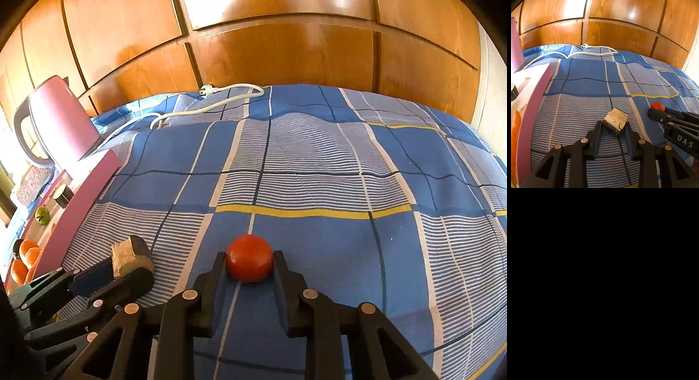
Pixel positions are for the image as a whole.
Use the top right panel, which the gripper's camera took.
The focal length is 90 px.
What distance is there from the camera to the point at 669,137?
68 mm

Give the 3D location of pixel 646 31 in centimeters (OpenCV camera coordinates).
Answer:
(20.3, -33.3, 34.2)

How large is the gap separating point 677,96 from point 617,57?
24.1 centimetres

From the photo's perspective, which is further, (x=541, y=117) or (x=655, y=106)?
(x=655, y=106)

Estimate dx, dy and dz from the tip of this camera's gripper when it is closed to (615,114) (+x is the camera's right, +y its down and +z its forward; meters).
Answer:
(0.002, -0.018, -0.018)

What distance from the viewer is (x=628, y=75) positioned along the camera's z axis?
23.7 cm

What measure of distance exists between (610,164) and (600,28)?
0.457m

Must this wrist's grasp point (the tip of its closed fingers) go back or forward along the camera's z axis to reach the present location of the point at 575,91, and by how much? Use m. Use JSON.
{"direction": "forward", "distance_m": 0.037}

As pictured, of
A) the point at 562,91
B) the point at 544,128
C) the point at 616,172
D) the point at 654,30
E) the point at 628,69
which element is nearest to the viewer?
the point at 616,172

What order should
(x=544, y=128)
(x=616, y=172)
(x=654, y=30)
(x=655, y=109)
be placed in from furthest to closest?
1. (x=654, y=30)
2. (x=655, y=109)
3. (x=544, y=128)
4. (x=616, y=172)

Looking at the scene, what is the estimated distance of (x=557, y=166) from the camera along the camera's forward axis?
0.137 feet

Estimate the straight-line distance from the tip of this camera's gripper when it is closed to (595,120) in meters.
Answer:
0.026

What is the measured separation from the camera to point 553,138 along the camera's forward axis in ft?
0.298

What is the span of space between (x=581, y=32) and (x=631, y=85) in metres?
0.340

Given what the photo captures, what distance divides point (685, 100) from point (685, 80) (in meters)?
0.223

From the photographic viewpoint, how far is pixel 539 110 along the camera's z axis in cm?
11.7

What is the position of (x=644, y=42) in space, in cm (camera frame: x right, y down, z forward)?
(20.3, -28.2, 38.9)

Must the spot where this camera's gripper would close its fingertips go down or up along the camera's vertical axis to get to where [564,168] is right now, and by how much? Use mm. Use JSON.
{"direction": "down", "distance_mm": 19}

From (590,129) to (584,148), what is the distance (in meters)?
0.044

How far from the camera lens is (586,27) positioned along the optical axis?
317mm

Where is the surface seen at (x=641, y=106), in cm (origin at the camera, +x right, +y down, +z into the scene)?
(6.7, 2.4, 15.5)

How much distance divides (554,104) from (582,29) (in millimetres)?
366

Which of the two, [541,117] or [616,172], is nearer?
[616,172]

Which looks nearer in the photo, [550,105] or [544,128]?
[544,128]

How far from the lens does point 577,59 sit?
0.767 ft

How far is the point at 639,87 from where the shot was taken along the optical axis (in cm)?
20.1

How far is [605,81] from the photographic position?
0.198 m
